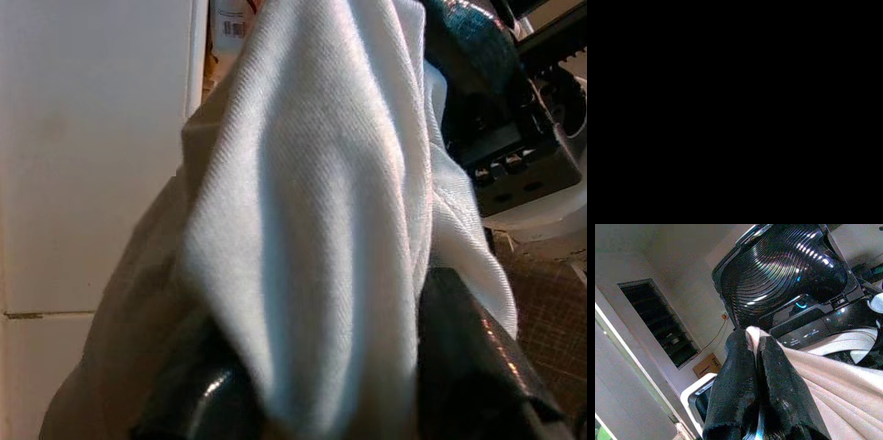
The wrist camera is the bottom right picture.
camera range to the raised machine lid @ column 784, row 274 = 0.66 metres
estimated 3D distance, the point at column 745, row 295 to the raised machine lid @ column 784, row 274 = 0.18 metres
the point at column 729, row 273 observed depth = 0.79 metres
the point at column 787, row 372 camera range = 0.06 metres
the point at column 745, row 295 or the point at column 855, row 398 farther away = The point at column 745, row 295
